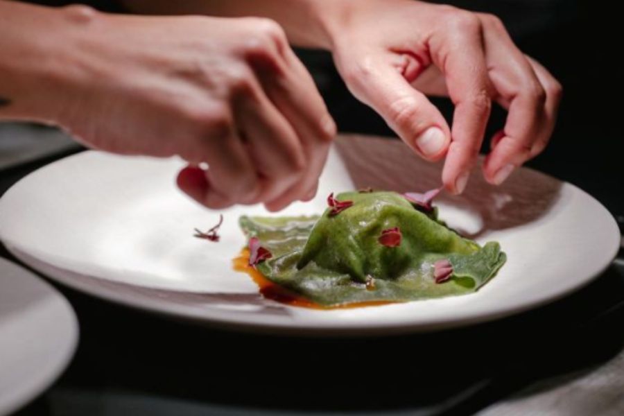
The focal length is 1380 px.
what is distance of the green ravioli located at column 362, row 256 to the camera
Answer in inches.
The green ravioli located at column 362, row 256 sits about 23.6 inches away.
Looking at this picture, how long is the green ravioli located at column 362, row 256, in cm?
Around 11.5 centimeters long.
